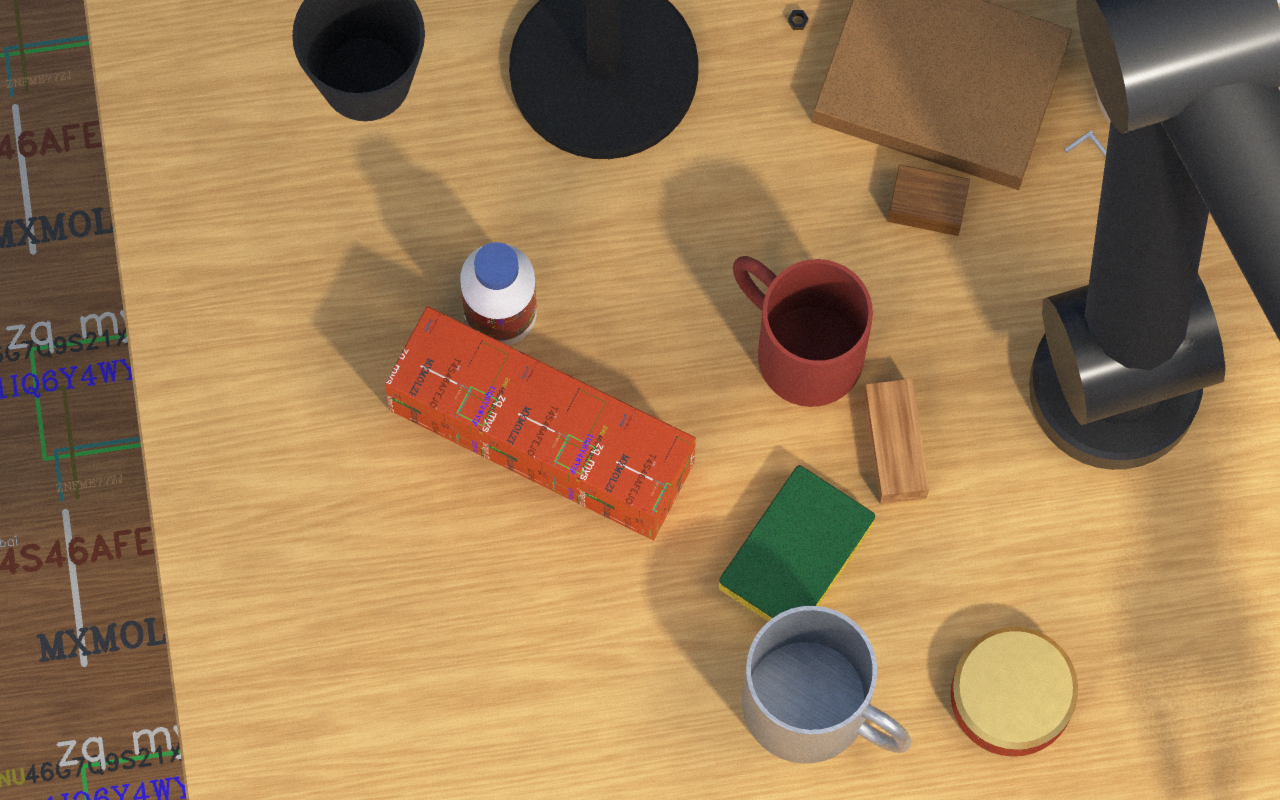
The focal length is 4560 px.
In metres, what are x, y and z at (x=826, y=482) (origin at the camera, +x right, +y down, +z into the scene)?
(0.129, 0.057, 3.145)

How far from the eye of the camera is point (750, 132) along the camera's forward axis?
3236mm

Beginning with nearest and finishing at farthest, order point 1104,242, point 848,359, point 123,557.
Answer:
point 1104,242 → point 848,359 → point 123,557

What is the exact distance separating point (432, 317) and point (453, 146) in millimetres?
165

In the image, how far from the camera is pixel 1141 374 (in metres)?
3.030

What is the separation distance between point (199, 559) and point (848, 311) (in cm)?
48.2

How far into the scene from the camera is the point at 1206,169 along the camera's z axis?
2652 mm

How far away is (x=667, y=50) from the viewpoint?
323.7 cm

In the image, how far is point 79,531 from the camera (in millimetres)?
3990

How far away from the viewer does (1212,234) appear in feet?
10.560

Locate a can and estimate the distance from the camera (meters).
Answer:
(1014, 691), 3.097 meters

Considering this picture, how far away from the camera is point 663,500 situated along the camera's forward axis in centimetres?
309.3

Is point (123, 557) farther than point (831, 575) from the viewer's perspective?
Yes

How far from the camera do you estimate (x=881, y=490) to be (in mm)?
3142

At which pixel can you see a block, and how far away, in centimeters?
(896, 441), 315.1 centimeters

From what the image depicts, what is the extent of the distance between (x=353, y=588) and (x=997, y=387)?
1.544 feet

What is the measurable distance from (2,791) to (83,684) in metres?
0.115

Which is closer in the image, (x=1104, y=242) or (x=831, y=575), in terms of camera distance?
(x=1104, y=242)

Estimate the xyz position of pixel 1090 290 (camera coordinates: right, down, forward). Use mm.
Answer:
(295, -72, 2981)
